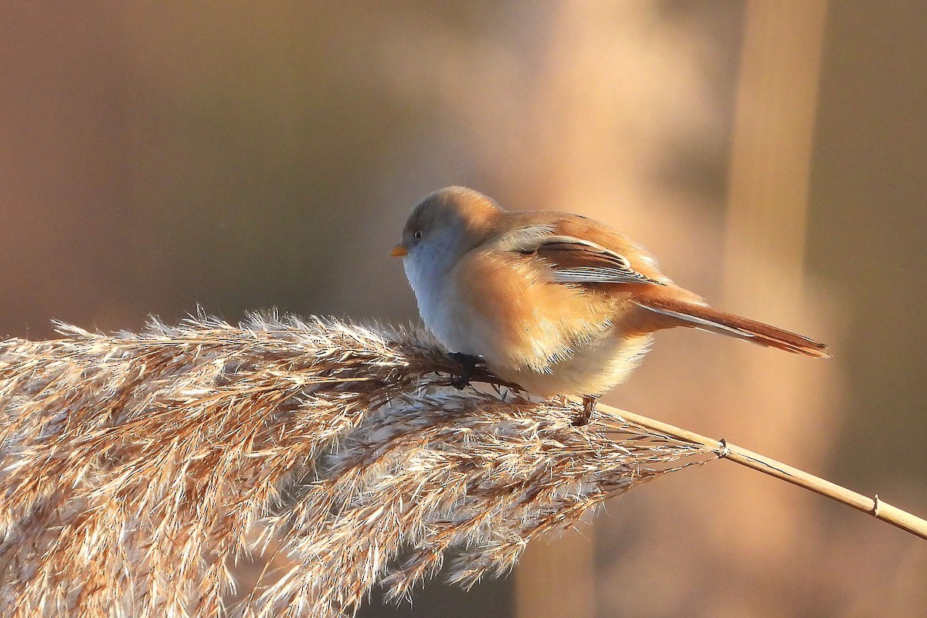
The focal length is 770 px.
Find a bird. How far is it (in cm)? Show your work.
Location: (550, 297)
Edges: (390, 253), (824, 357)
Size in pixels = √((824 − 390)² + (357 − 253)²) = 446 px
Physical size ≈ 13.5 cm
Depth = focal length × physical size / size in pixels = 770 × 13.5 / 446 = 23.3 cm
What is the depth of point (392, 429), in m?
0.20
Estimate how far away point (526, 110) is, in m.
0.33
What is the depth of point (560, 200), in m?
0.34
